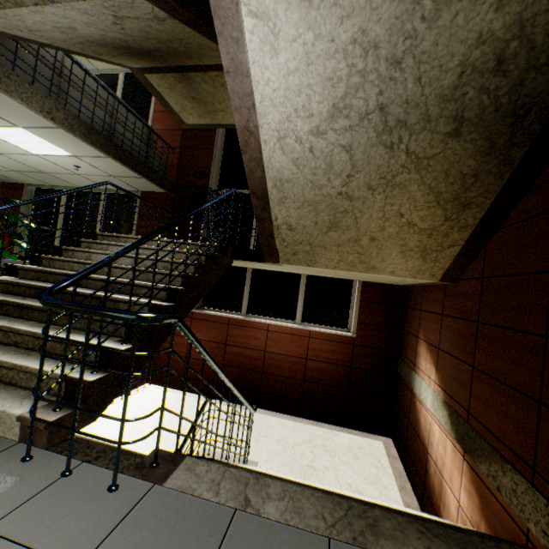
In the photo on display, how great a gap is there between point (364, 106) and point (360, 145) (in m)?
0.33

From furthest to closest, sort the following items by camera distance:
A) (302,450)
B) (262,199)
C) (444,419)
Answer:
(302,450), (444,419), (262,199)

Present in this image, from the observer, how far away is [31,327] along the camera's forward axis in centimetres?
265

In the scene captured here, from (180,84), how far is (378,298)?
6186mm

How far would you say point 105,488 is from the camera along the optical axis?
1.52 meters

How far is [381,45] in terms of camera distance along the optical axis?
6.27 feet

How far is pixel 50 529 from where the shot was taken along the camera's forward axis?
1253 millimetres

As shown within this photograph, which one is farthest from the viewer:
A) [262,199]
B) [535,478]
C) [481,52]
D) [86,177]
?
[86,177]

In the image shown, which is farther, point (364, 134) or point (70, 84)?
point (70, 84)

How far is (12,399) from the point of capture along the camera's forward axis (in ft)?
6.49

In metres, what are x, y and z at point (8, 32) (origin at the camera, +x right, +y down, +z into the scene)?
(-3.18, -2.89, 3.27)

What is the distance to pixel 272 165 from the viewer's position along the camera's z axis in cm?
287

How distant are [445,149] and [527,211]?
3.14 ft

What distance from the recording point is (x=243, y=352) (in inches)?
263

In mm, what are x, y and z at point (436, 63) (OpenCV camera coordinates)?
(1136, -1480, 1929)

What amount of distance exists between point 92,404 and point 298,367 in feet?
16.0

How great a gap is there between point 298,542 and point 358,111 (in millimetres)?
2884

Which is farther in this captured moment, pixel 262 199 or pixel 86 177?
pixel 86 177

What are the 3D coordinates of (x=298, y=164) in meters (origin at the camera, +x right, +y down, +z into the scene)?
(0.25, -1.12, 2.79)

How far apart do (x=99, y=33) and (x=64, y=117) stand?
151 centimetres

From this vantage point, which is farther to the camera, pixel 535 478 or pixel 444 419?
pixel 444 419

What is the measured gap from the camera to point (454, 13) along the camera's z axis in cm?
171

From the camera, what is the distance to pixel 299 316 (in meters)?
6.58
